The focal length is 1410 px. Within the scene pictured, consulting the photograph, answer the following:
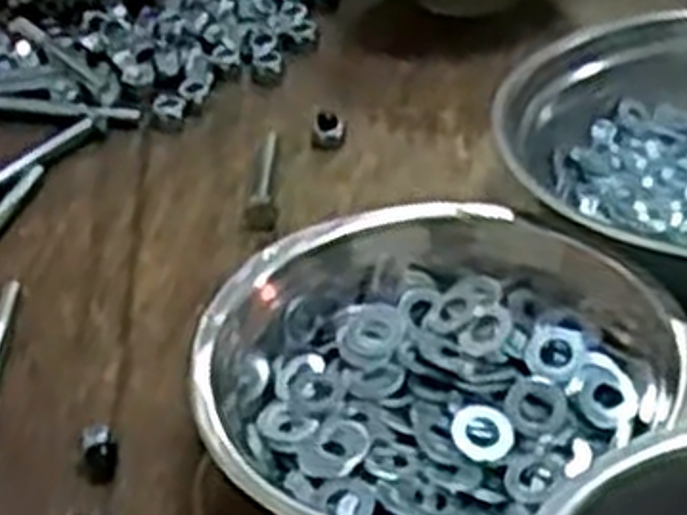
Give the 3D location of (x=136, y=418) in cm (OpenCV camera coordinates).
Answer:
(-8.9, 6.9, 60.2)

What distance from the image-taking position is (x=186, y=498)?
562 mm

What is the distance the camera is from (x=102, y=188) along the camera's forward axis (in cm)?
74.6

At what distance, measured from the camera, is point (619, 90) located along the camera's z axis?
73.5 cm

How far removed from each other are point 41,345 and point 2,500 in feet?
0.305

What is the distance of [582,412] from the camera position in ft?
1.800

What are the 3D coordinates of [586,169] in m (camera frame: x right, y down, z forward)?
(0.118, -0.043, 0.693)

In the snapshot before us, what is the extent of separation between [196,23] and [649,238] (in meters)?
0.322

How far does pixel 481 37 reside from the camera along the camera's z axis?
2.789ft

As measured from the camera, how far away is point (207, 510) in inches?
21.92

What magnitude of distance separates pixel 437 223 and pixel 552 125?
4.63 inches

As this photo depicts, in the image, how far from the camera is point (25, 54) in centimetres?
84.1

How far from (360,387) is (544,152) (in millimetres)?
175

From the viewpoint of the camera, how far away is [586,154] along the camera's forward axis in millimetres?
699

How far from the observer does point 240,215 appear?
71.4cm

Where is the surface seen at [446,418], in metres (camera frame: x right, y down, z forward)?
(0.040, 0.062, 0.549)

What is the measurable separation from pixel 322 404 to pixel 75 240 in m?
0.212

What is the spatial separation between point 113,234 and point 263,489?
0.253 meters
